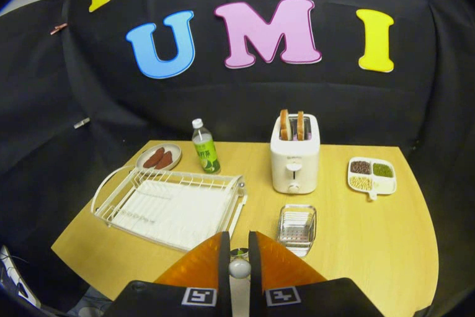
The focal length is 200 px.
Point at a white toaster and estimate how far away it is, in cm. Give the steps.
Position in the image: (295, 153)
Edge pixels: (271, 153), (319, 153)
Size in the image = 319 - 271 = 48 px
Physical size ≈ 10.8 cm
Depth = focal length × physical size / size in the image = 200 × 10.8 / 48 = 45.0 cm
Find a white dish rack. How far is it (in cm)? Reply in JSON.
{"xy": [171, 206], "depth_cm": 53.5}
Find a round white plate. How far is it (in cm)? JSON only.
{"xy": [171, 147], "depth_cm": 79.7}
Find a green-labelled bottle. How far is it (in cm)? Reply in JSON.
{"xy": [201, 136], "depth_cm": 55.8}
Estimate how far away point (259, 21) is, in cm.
53.3
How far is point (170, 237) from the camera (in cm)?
44.4
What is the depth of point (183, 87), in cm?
74.7
